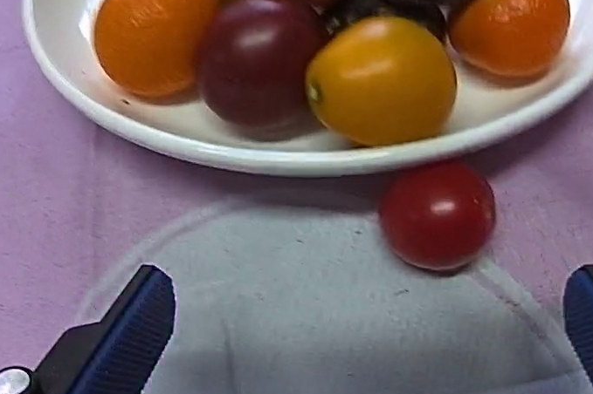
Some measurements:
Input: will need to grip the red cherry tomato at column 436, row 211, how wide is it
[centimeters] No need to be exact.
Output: Approx. 3cm.
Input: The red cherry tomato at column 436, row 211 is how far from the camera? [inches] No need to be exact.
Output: Approx. 5in.
